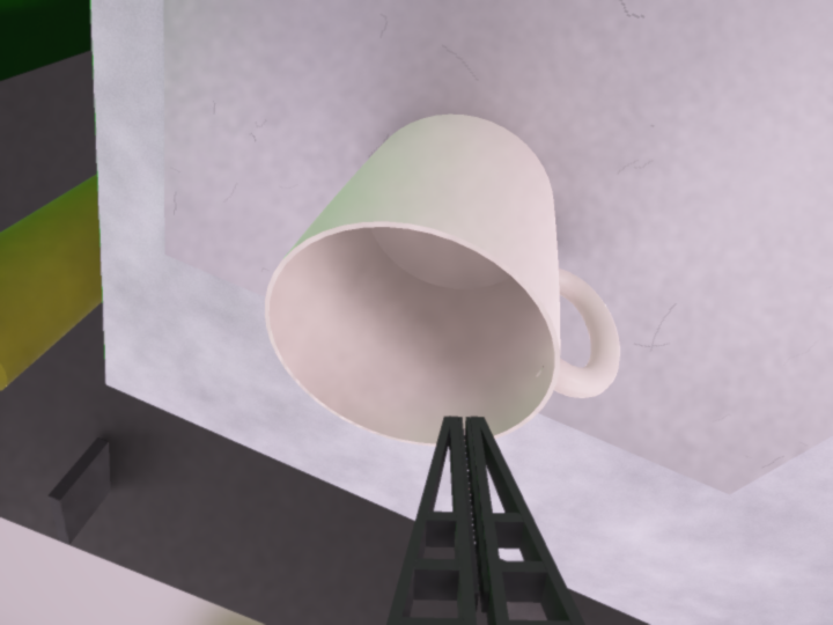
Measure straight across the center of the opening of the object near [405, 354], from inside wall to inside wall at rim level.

8.7 cm.

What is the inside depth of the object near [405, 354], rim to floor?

8.7 cm.

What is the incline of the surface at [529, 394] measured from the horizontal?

89°.

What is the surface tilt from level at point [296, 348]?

89°.

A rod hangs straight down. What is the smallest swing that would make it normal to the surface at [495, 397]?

89°.

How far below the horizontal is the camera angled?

48°.

